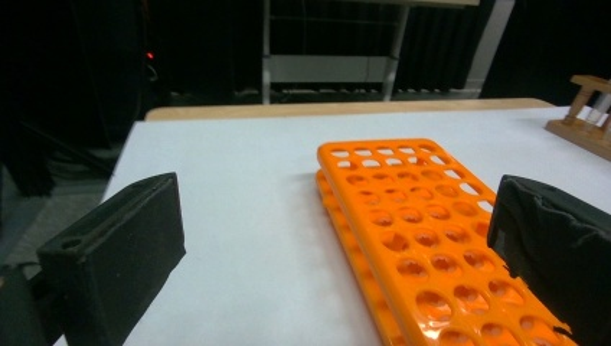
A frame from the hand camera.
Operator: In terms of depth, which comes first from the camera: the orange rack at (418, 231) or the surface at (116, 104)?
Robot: orange rack at (418, 231)
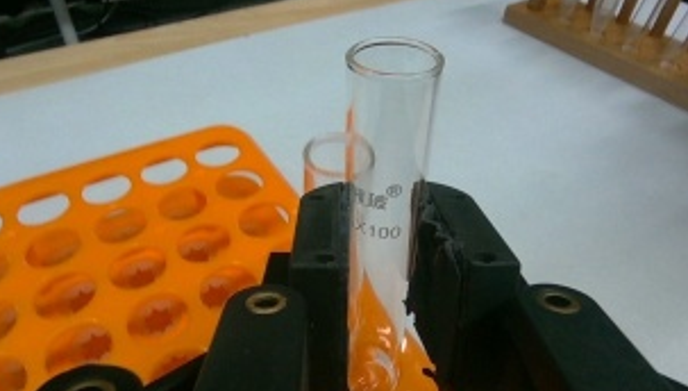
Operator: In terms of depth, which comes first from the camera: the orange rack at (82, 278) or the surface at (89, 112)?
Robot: orange rack at (82, 278)
